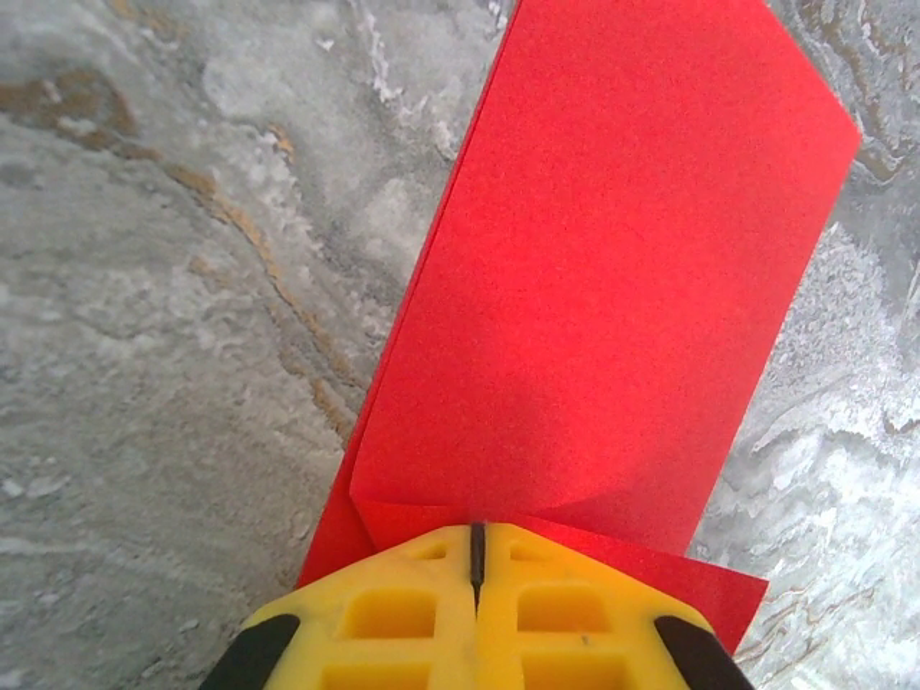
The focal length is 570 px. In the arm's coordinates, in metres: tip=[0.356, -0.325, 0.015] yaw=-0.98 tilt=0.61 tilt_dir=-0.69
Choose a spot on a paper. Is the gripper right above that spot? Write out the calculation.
Paper: at (618, 259)
Spot straight below the gripper: (470, 553)
Gap right in the picture ≈ 0.028 m
Gap up in the picture ≈ 0.047 m
Picture right, in the arm's axes = (cos(yaw), sin(yaw)) = (cos(-0.98), sin(-0.98)) = (0.557, -0.830)
Picture up, in the arm's axes = (-sin(yaw), cos(yaw)) = (0.830, 0.557)
Move = gap right × picture right + gap up × picture up = 0.028 × (0.557, -0.830) + 0.047 × (0.830, 0.557) = (0.055, 0.003) m
Goal = tip + move = (0.356, -0.325) + (0.055, 0.003) = (0.411, -0.322) m
Length of the move = √(0.055² + 0.003²) = 0.055 m
Lined up (within 0.02 m)? 0.055 ≥ 0.02, so no
